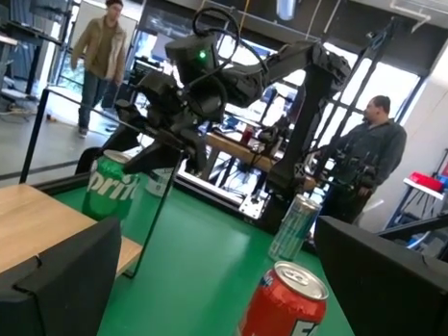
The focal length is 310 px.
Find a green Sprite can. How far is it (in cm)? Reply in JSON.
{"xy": [108, 198], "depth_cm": 43.4}
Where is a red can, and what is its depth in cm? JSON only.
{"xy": [286, 312], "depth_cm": 28.6}
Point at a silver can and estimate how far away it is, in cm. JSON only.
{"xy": [303, 212], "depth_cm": 60.0}
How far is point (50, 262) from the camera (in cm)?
7.1
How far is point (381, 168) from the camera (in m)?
2.479
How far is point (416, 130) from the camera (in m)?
3.629
